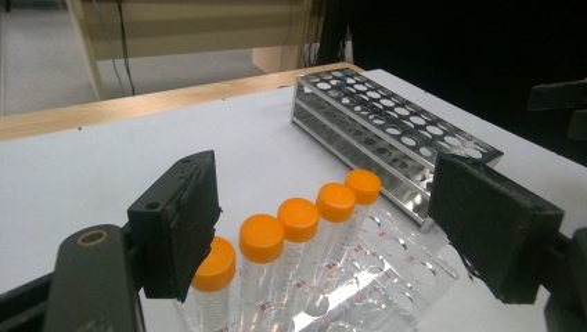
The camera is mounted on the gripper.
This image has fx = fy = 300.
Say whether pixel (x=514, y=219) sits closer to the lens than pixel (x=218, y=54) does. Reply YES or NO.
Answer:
YES
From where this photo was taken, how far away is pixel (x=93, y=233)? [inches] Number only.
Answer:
2.5
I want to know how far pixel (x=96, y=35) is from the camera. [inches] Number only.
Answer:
51.3
